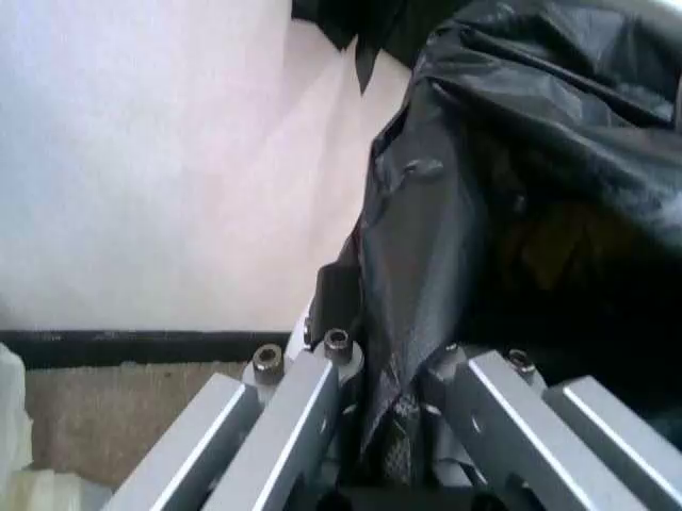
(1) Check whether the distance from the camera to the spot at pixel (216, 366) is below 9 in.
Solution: no
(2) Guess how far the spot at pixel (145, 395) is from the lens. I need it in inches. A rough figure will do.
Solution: Approximately 19 in.
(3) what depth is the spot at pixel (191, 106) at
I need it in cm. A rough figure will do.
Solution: The camera is 35 cm from the spot at pixel (191, 106).
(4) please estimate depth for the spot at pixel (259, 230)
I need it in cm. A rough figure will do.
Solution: Approximately 46 cm.
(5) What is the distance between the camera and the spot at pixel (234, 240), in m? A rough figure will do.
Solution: Maybe 0.45 m.
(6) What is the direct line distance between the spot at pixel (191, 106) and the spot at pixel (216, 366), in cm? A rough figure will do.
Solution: That's roughly 32 cm.
